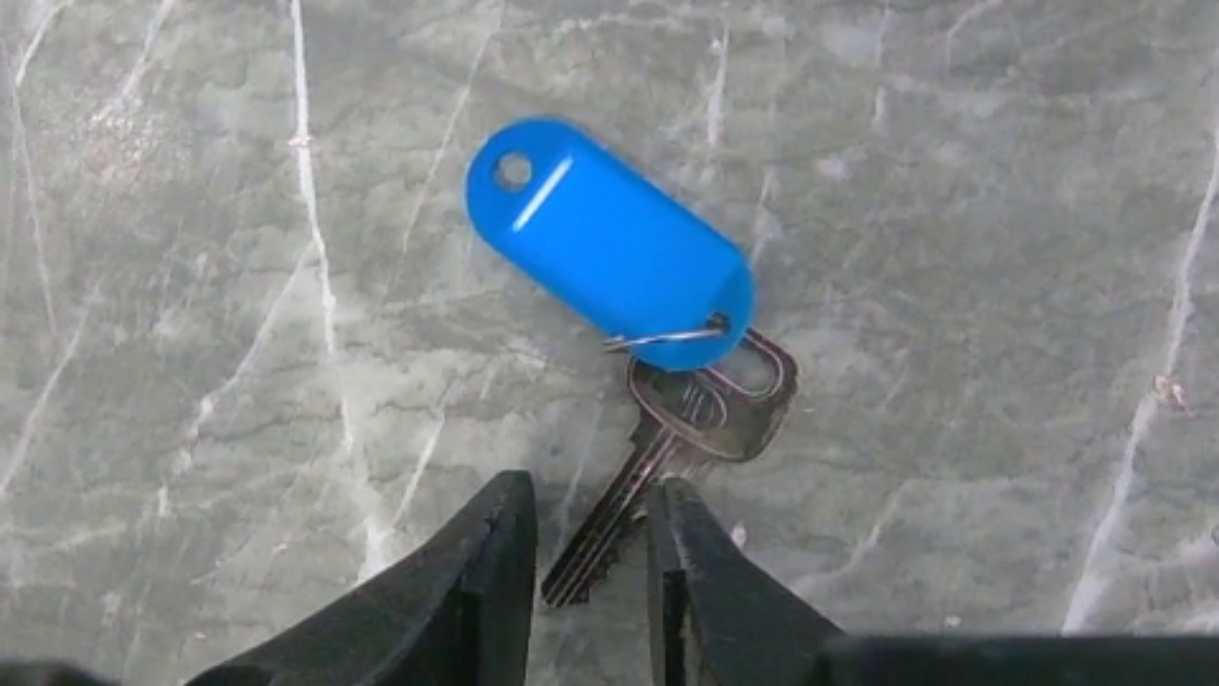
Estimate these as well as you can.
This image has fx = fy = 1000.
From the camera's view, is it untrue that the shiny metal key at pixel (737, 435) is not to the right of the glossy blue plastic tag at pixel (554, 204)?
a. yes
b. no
a. yes
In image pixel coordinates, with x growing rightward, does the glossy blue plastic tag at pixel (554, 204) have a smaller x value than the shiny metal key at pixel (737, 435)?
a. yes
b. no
a. yes
